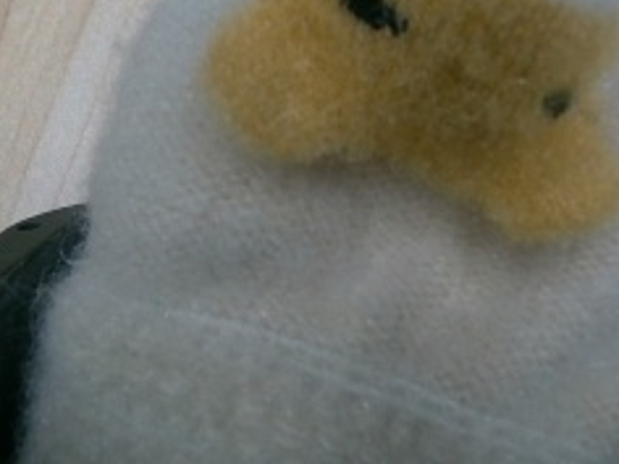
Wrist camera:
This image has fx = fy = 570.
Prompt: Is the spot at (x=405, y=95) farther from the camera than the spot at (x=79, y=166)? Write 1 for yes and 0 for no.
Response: 0

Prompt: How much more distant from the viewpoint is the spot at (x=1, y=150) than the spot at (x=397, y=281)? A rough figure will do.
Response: about 44 mm

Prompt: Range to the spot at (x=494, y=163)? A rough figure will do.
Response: about 64 mm

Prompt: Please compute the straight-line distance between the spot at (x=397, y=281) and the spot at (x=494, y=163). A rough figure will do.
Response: about 17 mm

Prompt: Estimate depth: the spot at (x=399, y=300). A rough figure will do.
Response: about 64 mm

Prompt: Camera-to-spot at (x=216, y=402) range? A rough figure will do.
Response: about 60 mm

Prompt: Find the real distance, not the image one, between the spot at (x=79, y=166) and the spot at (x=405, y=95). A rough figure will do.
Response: about 68 mm

